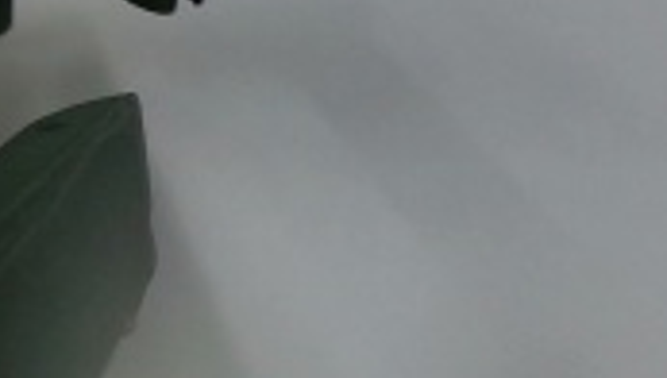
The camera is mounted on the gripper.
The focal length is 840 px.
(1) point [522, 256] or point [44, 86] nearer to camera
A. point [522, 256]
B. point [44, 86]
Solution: A
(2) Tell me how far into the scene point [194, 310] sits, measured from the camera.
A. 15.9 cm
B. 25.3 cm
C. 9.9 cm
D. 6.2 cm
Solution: B
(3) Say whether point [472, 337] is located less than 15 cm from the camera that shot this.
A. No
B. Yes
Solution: A
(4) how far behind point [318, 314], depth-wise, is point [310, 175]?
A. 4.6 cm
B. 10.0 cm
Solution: A
